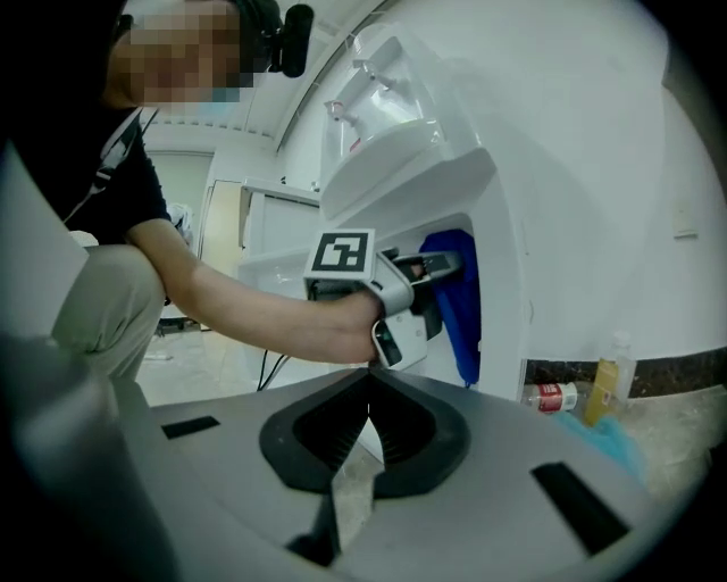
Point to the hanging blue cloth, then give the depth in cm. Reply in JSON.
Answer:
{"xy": [457, 314], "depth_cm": 17.0}

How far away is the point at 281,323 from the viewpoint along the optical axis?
0.15 m

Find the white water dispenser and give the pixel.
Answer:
(496, 267)

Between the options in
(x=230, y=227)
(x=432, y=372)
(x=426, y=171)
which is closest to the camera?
(x=426, y=171)

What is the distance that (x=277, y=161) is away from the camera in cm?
221.9

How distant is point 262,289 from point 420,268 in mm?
403

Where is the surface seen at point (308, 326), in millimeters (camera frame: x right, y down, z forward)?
(-53, 36, 152)

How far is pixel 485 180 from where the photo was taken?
123 millimetres

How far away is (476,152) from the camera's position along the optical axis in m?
0.10

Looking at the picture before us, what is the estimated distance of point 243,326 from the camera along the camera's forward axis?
151 mm

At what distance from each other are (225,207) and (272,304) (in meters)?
2.35

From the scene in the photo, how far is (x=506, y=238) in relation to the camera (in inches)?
4.72

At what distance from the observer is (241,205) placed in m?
0.67

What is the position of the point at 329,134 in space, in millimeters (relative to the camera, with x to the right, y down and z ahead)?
(-82, -350, 311)

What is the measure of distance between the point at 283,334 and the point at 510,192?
0.797 feet

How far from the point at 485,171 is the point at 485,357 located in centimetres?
17.0

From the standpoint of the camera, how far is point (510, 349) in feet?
0.39

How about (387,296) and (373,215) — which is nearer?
(387,296)

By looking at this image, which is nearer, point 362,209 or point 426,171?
point 426,171
